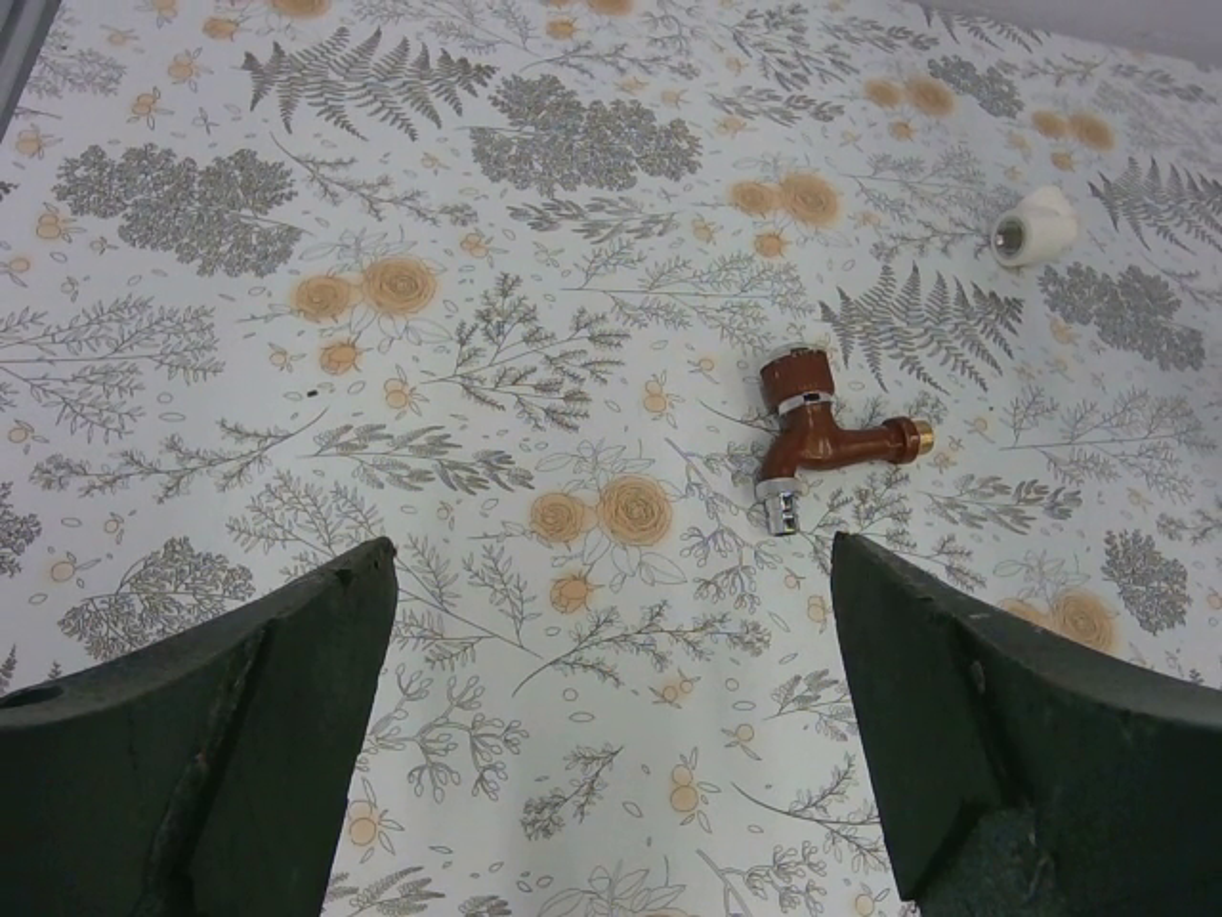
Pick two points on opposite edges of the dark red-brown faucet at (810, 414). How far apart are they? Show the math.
Actual span ≈ 7.2 cm
Endpoints: (774, 355), (843, 467)
Span in pixels = √((843 − 774)² + (467 − 355)²) = 132 px
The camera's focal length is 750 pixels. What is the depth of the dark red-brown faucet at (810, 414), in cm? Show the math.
Depth = focal length × actual span / span in pixels = 750 × 7.2 / 132 = 40.9 cm
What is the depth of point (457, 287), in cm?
42.3
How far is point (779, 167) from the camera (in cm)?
51.6
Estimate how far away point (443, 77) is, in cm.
48.6
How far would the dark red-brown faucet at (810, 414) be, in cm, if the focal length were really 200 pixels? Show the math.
Depth = focal length × actual span / span in pixels = 200 × 7.2 / 132 = 10.9 cm
